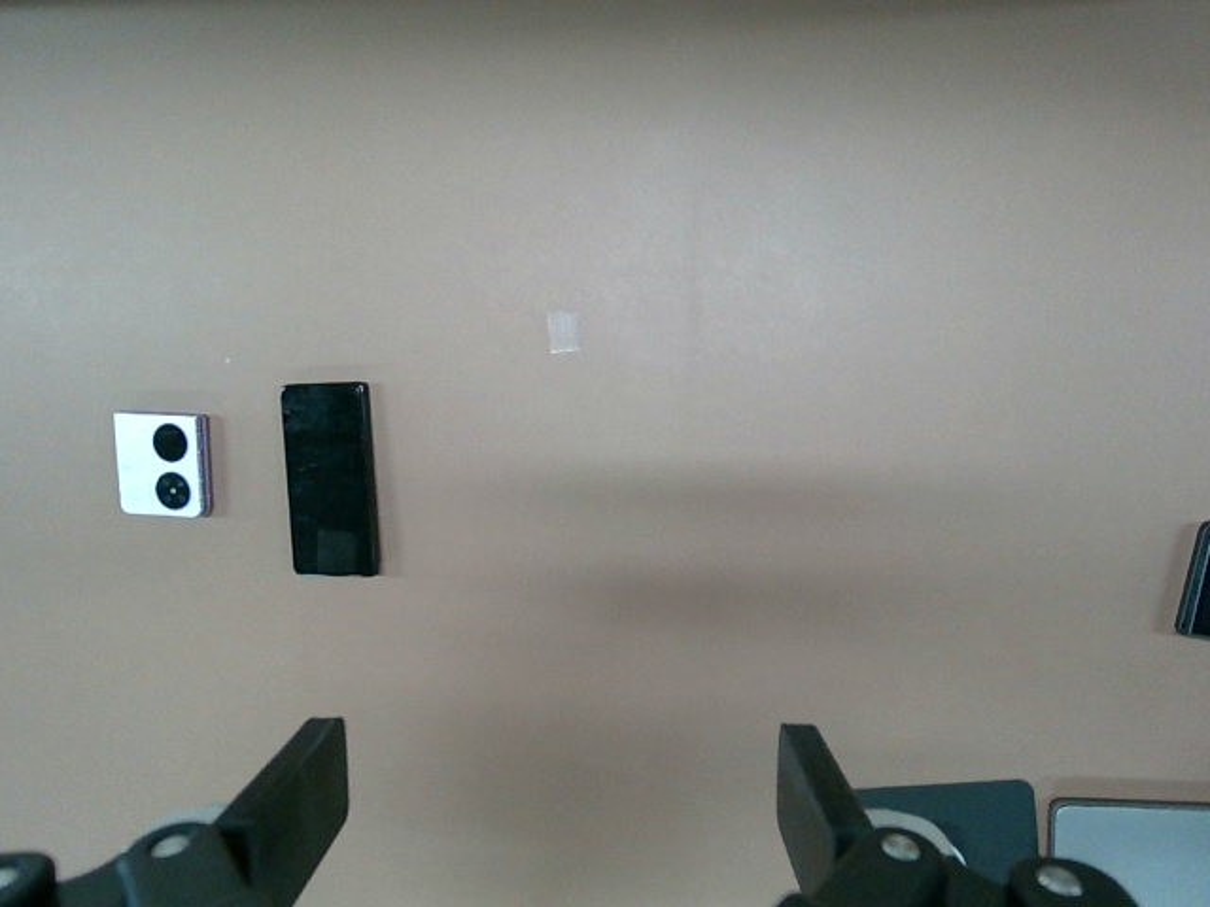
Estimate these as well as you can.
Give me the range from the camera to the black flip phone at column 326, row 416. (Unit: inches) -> 23 in
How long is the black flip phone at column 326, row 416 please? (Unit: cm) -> 16 cm
